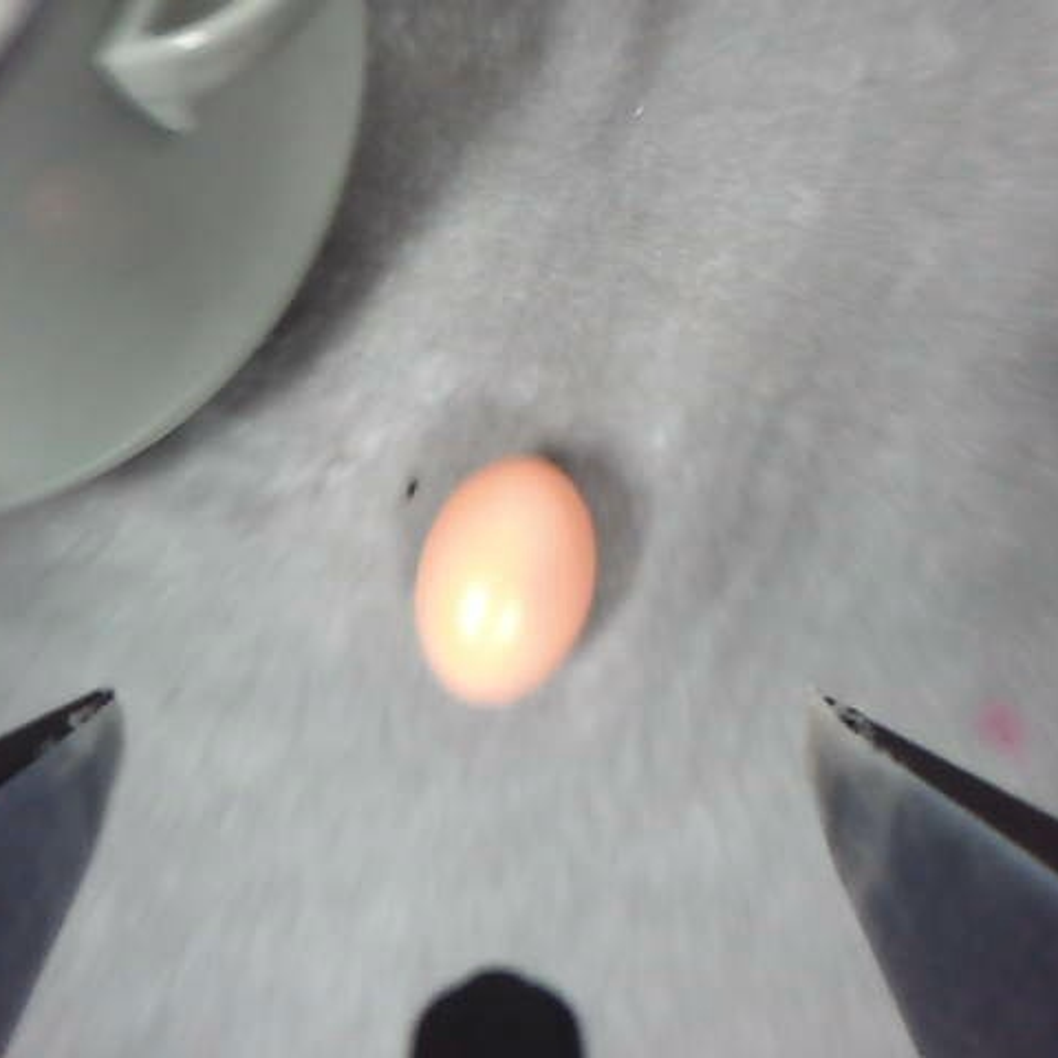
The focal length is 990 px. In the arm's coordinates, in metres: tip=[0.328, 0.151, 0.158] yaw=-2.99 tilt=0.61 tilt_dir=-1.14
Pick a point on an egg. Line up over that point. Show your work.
Egg: pixel (505, 578)
Spot straight below the gripper: (586, 754)
Error right in the image ≈ -0.015 m
Error up in the image ≈ 0.040 m
Image right, in the arm's axes = (cos(yaw), sin(yaw)) = (cos(-2.99), sin(-2.99)) = (-0.989, -0.151)
Image up, in the arm's axes = (-sin(yaw), cos(yaw)) = (0.151, -0.989)
Move = error right · image right + error up · image up = -0.015 · (-0.989, -0.151) + 0.040 · (0.151, -0.989) = (0.021, -0.037) m
New position = tip + move = (0.328, 0.151) + (0.021, -0.037) = (0.349, 0.114) m
Length of the move = √(0.021² + (-0.037)²) = 0.043 m
Lined up before the move (within 0.02 m)? 0.043 ≥ 0.02, so no
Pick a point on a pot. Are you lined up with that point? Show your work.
Pot: pixel (95, 265)
Spot straight below the gripper: (586, 754)
Error right in the image ≈ -0.091 m
Error up in the image ≈ 0.097 m
Image right, in the arm's axes = (cos(yaw), sin(yaw)) = (cos(-2.99), sin(-2.99)) = (-0.989, -0.151)
Image up, in the arm's axes = (-sin(yaw), cos(yaw)) = (0.151, -0.989)
Move = error right · image right + error up · image up = -0.091 · (-0.989, -0.151) + 0.097 · (0.151, -0.989) = (0.105, -0.082) m
New position = tip + move = (0.328, 0.151) + (0.105, -0.082) = (0.433, 0.069) m
Length of the move = √(0.105² + (-0.082)²) = 0.133 m
Lined up (within 0.02 m)? 0.133 ≥ 0.02, so no
